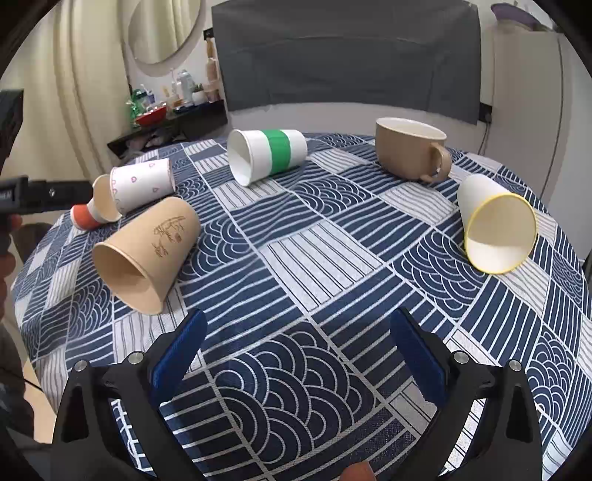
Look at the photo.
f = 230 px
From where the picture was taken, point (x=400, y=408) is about 91 millimeters away.
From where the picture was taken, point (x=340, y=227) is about 205 millimeters away.
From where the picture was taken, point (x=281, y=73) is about 767 millimeters away.
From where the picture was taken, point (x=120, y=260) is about 153 millimeters away.
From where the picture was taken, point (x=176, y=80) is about 834 millimeters away.
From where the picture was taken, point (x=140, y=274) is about 170 millimeters away.
